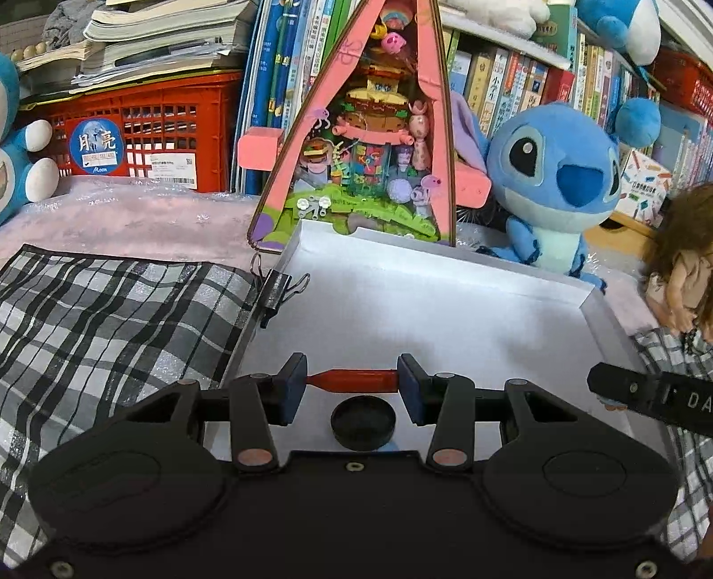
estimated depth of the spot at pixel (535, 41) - 31 centimetres
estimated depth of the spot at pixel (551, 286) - 28 centimetres
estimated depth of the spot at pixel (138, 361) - 16 centimetres
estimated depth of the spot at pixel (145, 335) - 18 centimetres
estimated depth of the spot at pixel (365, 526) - 4 centimetres
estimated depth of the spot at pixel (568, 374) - 22 centimetres
